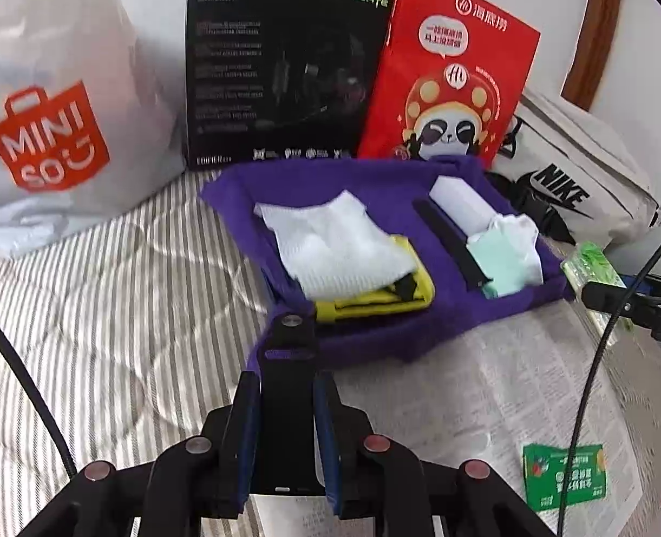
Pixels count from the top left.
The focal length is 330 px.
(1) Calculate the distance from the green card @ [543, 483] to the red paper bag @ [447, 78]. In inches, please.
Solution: Going straight from the green card @ [543, 483] to the red paper bag @ [447, 78] covers 16.9 in.
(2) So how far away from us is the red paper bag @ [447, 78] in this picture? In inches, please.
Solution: The range from the camera to the red paper bag @ [447, 78] is 13.7 in.
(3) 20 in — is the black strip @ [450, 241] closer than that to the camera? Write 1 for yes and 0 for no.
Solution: 1
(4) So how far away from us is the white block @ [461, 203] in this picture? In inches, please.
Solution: The distance between the lens and the white block @ [461, 203] is 14.1 in.
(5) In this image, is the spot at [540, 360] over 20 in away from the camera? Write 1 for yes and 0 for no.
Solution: 0
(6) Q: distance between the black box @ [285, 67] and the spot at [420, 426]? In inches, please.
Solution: As the crow flies, the black box @ [285, 67] to the spot at [420, 426] is 13.6 in.
